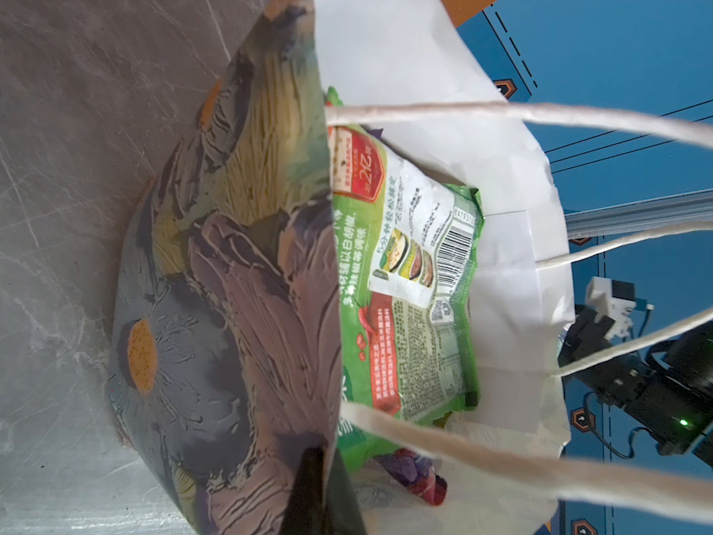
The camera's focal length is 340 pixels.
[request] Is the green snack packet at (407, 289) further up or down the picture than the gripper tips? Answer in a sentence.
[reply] The green snack packet at (407, 289) is further up in the picture.
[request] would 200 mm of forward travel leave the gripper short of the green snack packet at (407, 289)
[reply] no
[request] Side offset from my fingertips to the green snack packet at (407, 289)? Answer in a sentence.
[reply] The left-right offset of the green snack packet at (407, 289) with respect to the end effector is 4.1 cm right.
